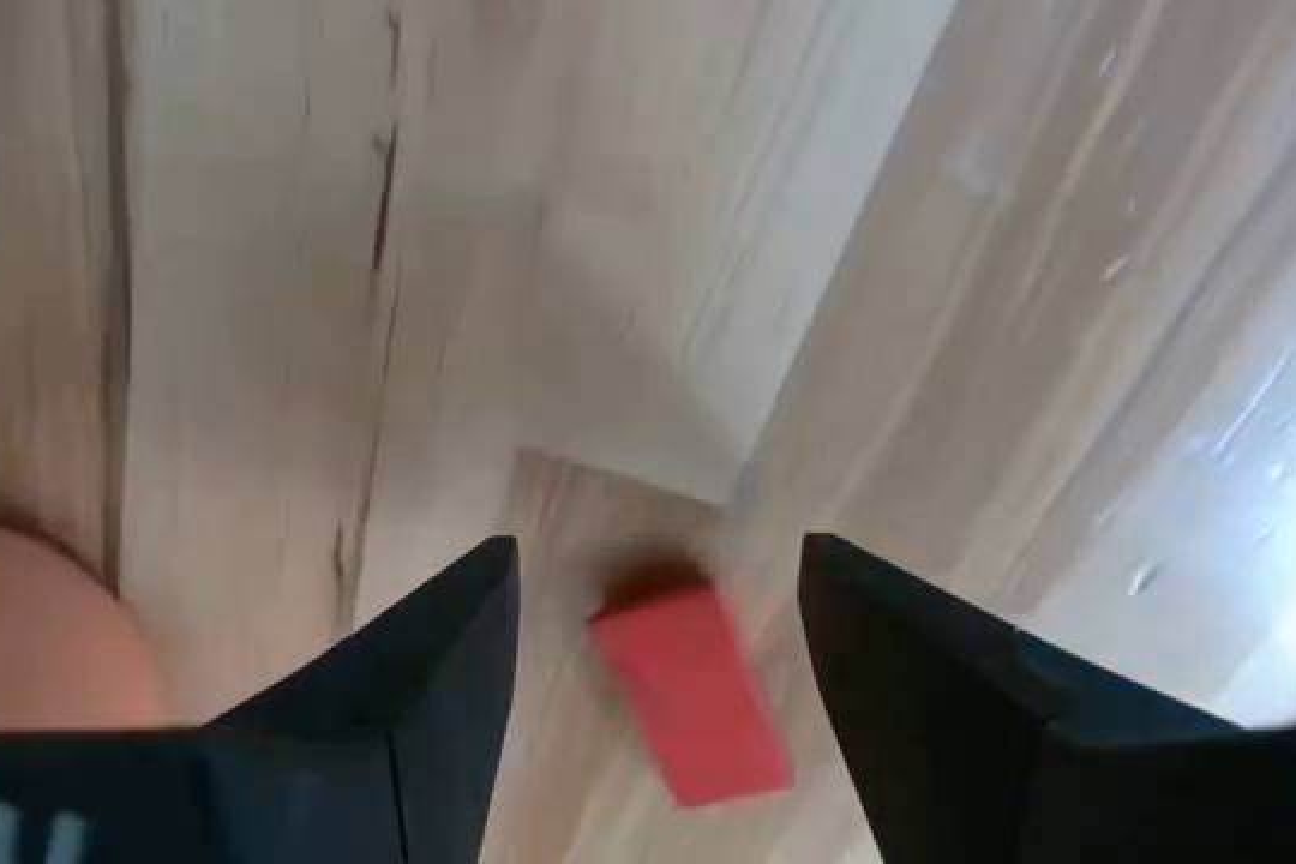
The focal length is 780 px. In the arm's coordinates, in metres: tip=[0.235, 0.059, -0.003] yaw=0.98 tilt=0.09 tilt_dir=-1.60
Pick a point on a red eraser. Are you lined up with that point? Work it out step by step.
Red eraser: pixel (690, 692)
Where the gripper would land: (669, 532)
Offset right in the picture ≈ 0.004 m
Offset up in the picture ≈ -0.026 m
Picture right, in the arm's axes = (cos(yaw), sin(yaw)) = (cos(0.98), sin(0.98)) = (0.557, 0.830)
Picture up, in the arm's axes = (-sin(yaw), cos(yaw)) = (-0.830, 0.557)
Move = offset right × picture right + offset up × picture up = 0.004 × (0.557, 0.830) + (-0.026) × (-0.830, 0.557) = (0.024, -0.011) m
Target = tip + move = (0.235, 0.059) + (0.024, -0.011) = (0.259, 0.048) m
Length of the move = √(0.024² + (-0.011)²) = 0.026 m
Lined up (within 0.02 m)? 0.026 ≥ 0.02, so no
